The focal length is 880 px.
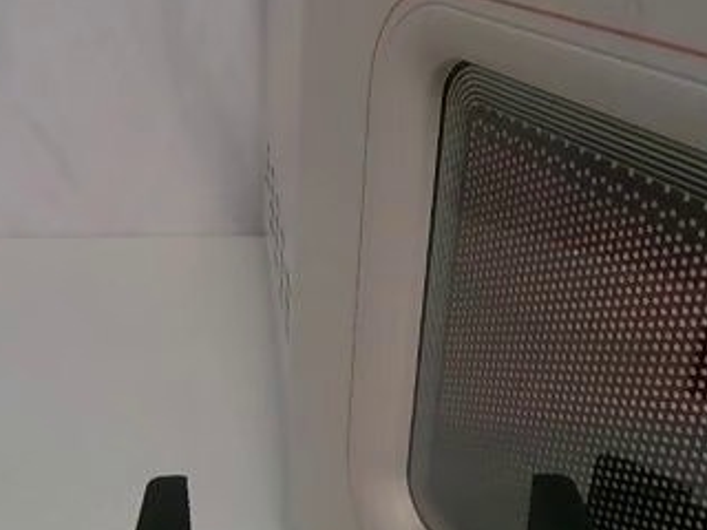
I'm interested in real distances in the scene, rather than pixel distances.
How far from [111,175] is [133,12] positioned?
105 millimetres

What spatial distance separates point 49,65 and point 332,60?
0.334m

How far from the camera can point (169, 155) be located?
21.44 inches

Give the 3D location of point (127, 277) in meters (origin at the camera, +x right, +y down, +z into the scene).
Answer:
(-0.134, 0.007, 0.512)

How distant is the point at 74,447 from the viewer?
14.82 inches

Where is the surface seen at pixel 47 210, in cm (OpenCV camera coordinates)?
(-19.5, -3.5, 54.6)

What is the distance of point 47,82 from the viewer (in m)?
0.508

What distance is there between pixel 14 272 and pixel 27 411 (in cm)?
13.5

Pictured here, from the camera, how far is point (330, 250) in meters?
0.247

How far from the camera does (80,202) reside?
1.799 ft

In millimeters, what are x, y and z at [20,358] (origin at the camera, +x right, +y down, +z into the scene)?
(-165, 46, 430)

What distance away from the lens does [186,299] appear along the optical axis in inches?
19.49

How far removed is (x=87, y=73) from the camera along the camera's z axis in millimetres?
510

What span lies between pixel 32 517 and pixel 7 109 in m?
0.271

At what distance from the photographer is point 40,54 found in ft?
1.640

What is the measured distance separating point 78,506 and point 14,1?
0.294m

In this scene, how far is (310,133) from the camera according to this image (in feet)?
0.798
